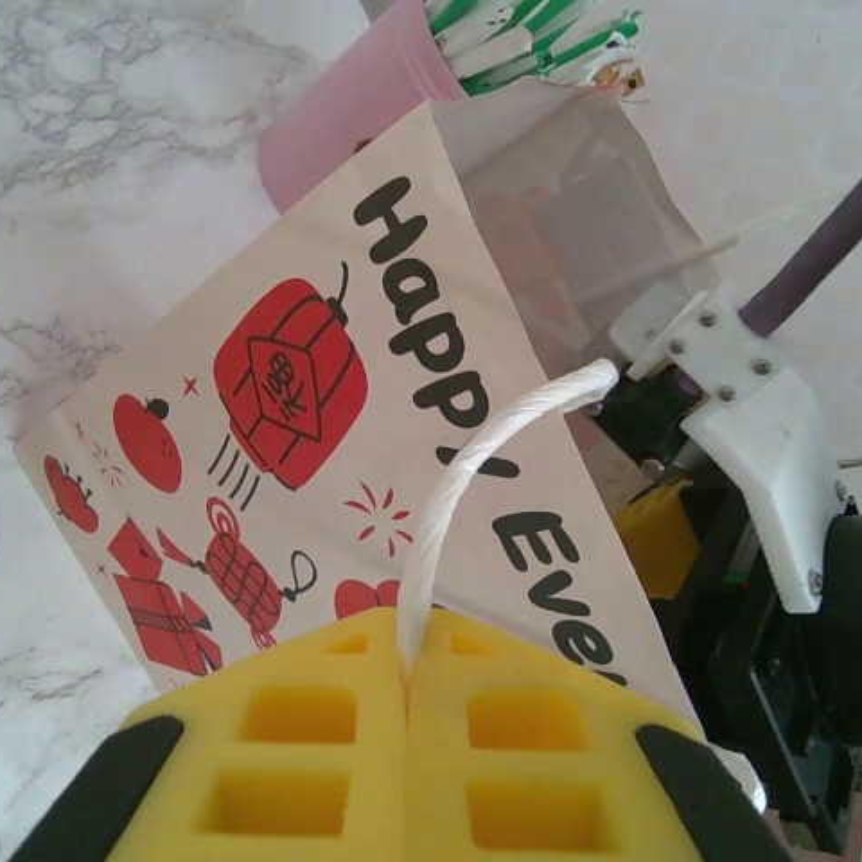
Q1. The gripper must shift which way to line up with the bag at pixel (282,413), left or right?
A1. Left.

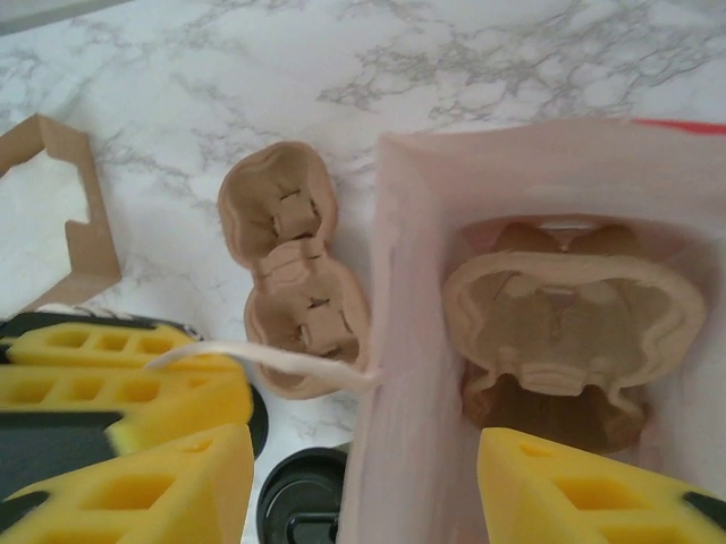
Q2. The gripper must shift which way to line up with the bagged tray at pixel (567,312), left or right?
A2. Right.

